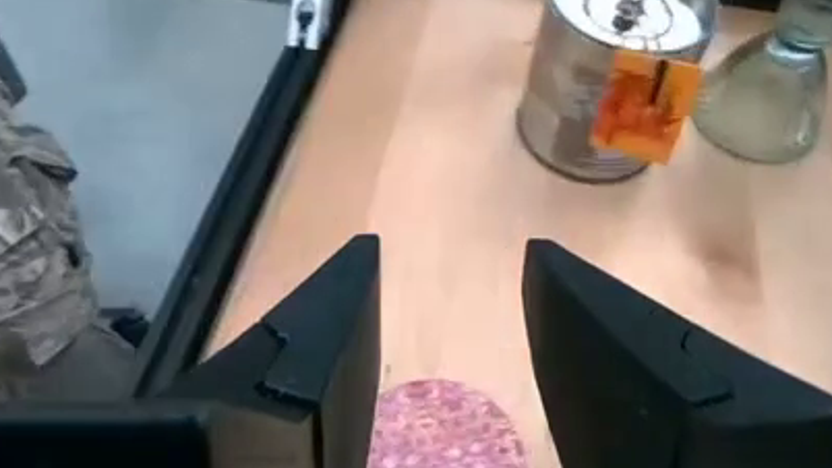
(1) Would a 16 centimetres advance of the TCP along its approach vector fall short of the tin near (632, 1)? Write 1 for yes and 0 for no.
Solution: 1
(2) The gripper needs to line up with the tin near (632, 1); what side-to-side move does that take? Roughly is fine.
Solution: 9 centimetres to the right, approximately.
